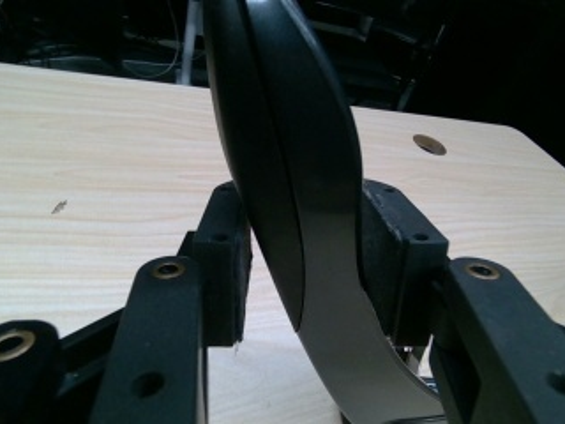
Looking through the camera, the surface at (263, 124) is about 2.8in away.
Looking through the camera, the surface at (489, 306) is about 2.6in away.
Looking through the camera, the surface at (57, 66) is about 61.0in away.
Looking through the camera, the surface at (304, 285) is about 3.5in away.
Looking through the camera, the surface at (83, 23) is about 58.9in away.
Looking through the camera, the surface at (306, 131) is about 2.8in away.
